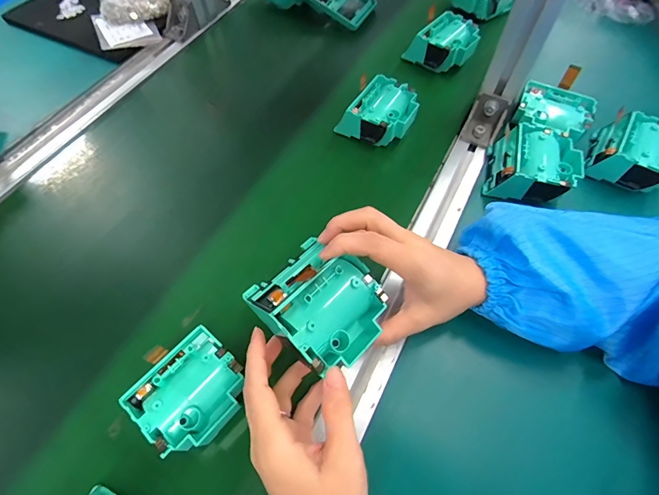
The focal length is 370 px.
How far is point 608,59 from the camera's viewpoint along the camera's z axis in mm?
551

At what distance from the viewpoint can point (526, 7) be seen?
1.140 feet

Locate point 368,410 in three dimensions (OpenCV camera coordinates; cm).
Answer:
(3.0, 12.6, 28.4)

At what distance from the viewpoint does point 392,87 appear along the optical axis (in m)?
0.422

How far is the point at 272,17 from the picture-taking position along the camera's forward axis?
0.599 m

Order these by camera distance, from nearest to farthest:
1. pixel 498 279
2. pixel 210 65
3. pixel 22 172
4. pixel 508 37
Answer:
pixel 498 279
pixel 508 37
pixel 22 172
pixel 210 65

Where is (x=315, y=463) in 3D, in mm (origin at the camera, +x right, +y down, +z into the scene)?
(-8, 122, 207)

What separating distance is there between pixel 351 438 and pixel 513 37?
401 mm

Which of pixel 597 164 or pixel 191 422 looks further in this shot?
pixel 597 164

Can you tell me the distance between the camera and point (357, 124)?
0.409m

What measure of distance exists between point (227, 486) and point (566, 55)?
73.4cm

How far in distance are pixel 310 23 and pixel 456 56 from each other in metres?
0.248

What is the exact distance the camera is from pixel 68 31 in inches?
20.86

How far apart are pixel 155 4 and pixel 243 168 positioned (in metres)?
0.271

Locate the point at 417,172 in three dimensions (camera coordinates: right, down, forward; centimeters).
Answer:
(10.2, -8.7, 42.2)

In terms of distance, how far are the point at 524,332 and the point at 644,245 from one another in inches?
4.18

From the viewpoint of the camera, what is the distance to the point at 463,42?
1.576 ft

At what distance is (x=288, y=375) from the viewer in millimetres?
272

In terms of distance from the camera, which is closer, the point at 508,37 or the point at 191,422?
the point at 191,422

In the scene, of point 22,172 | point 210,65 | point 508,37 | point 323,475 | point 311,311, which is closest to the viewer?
point 323,475

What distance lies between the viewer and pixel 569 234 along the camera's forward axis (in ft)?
0.889

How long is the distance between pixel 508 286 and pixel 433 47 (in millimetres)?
344
